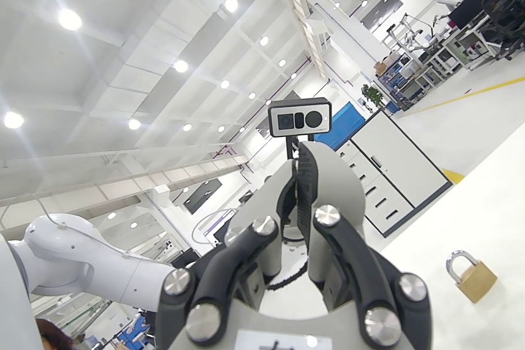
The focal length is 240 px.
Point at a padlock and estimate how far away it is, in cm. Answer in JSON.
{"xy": [477, 279], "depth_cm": 29.0}
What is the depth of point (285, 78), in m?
7.201
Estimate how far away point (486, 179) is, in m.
0.467
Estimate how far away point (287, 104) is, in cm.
26.4
